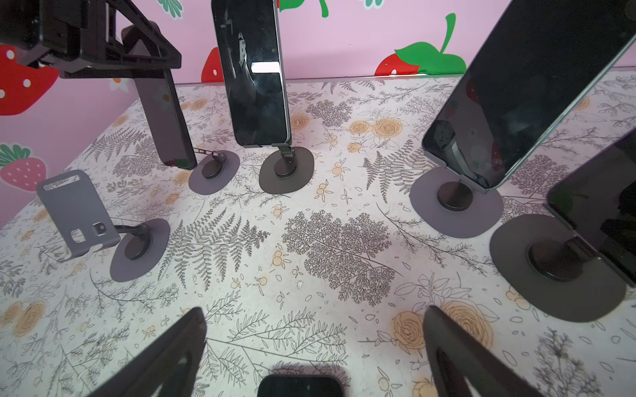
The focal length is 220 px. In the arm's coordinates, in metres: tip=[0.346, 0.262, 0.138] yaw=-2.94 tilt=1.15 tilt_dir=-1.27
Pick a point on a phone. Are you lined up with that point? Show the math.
Phone: pixel (553, 44)
Where the gripper would land if lowered vertically: (344, 350)
Gap right in the picture ≈ 0.163 m
Gap up in the picture ≈ 0.138 m
Picture right, in the arm's axes = (cos(yaw), sin(yaw)) = (cos(-2.94), sin(-2.94)) = (-0.980, -0.200)
Picture up, in the arm's axes = (-sin(yaw), cos(yaw)) = (0.200, -0.980)
Move = gap right · picture right + gap up · picture up = 0.163 · (-0.980, -0.200) + 0.138 · (0.200, -0.980) = (-0.132, -0.168) m
New position = tip + move = (0.346, 0.262) + (-0.132, -0.168) = (0.214, 0.094) m
Length of the move = √((-0.132)² + (-0.168)²) = 0.214 m
Lined up (within 0.02 m)? 0.214 ≥ 0.02, so no
